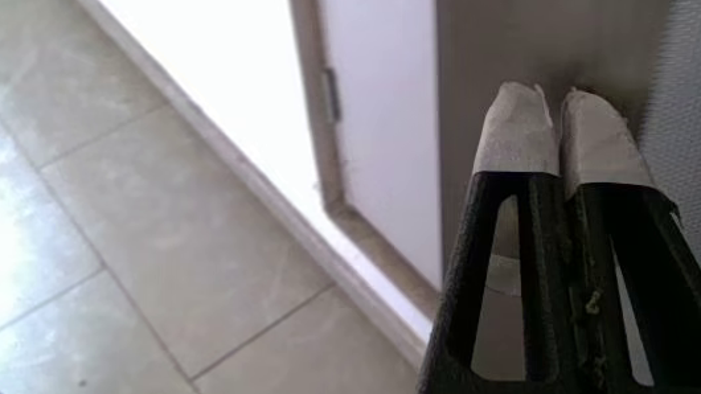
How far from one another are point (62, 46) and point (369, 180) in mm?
1053

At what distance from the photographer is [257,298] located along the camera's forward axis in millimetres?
1555

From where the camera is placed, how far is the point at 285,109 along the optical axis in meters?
1.336

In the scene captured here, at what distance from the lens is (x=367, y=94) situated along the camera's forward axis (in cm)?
112.9

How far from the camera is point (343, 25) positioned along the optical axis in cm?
108.1

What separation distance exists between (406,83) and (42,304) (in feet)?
2.911

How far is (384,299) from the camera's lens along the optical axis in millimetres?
1409

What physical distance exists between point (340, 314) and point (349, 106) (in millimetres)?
450

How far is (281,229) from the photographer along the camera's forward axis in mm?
1645

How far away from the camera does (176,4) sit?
4.968 ft

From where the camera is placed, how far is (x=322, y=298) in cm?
153.9

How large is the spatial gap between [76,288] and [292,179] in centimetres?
44.5

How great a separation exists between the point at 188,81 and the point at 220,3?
41.7 cm

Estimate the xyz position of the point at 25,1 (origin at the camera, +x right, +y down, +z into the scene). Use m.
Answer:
(-0.757, -0.467, 2.156)

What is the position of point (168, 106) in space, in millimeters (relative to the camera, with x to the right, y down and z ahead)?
(-372, -194, 1879)

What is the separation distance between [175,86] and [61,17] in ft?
1.581

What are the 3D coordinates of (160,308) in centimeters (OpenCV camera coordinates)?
(-31.9, 18.9, 156.8)

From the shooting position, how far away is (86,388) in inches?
58.67
